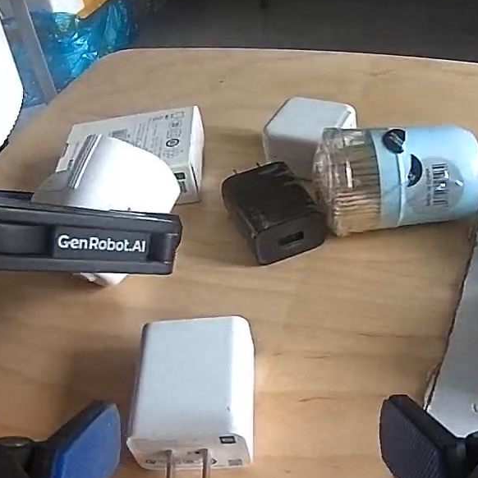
Judging by the image, how wide do you think the white charger at (192, 411) is?
3.9cm
how far away is the white charger at (192, 411) from the camera in this shot
18.8cm
